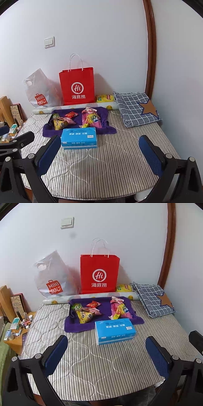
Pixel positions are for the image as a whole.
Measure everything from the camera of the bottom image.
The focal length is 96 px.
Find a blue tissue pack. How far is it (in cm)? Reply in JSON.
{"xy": [115, 331], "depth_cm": 36.4}
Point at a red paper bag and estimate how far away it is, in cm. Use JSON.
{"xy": [99, 273], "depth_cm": 55.1}
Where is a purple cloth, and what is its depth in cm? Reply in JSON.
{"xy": [77, 326], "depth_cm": 39.9}
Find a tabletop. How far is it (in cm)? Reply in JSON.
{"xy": [89, 367], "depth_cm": 29.4}
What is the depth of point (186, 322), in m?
0.53
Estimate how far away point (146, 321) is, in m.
0.50
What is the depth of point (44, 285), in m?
0.49
